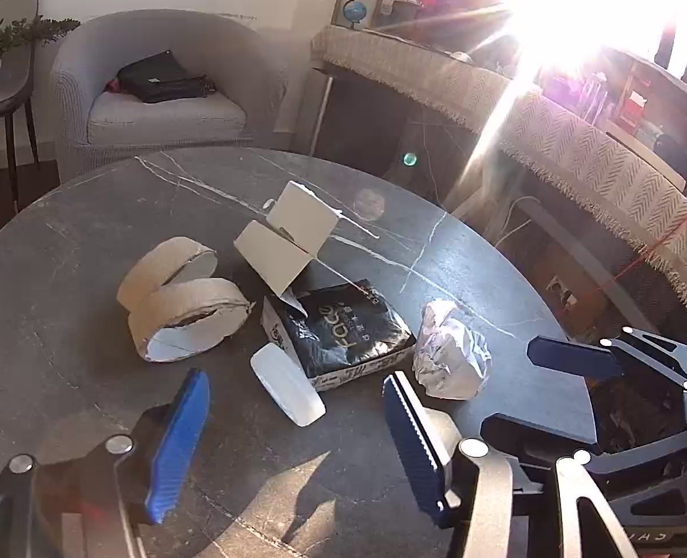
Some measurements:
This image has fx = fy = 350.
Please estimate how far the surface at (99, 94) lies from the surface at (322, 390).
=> approx. 1228 millimetres
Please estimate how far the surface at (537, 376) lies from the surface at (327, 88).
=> approx. 1401 millimetres
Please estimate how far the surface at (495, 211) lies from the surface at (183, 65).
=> approx. 1256 millimetres
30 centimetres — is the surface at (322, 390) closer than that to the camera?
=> yep
